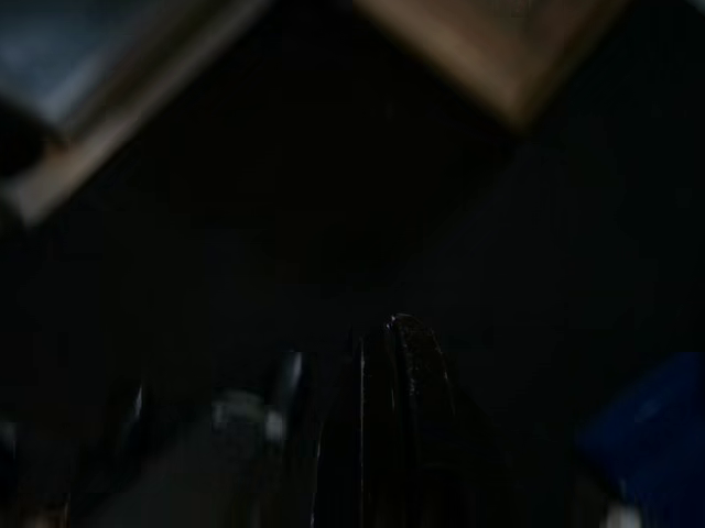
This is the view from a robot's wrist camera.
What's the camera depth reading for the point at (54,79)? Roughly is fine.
59 centimetres

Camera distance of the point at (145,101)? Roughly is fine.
70 centimetres

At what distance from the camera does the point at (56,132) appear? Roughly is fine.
62 centimetres

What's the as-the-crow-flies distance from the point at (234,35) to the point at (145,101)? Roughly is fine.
18 centimetres

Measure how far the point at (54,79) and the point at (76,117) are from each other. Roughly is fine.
5 centimetres

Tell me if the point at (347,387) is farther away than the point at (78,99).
No

